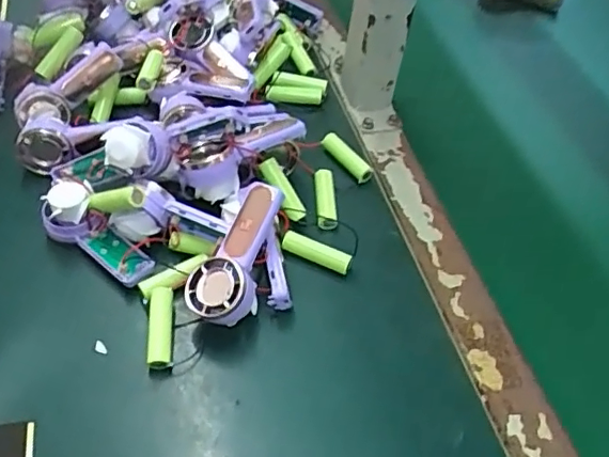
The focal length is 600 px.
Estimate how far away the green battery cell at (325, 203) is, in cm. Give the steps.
Edge pixels: (322, 168), (328, 230)
Physical size ≈ 4.7 cm
Apparent size = √((328 - 322)² + (230 - 168)²) = 62 px
Depth = focal length · physical size / apparent size = 600 · 4.7 / 62 = 45.5 cm
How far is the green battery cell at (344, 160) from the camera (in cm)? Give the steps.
Edge pixels: (325, 135), (369, 179)
Physical size ≈ 5.1 cm
Apparent size = √((369 - 325)² + (179 - 135)²) = 62 px
Depth = focal length · physical size / apparent size = 600 · 5.1 / 62 = 49.4 cm
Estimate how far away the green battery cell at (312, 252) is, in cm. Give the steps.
Edge pixels: (282, 237), (349, 266)
Physical size ≈ 5.2 cm
Apparent size = √((349 - 282)² + (266 - 237)²) = 73 px
Depth = focal length · physical size / apparent size = 600 · 5.2 / 73 = 42.7 cm
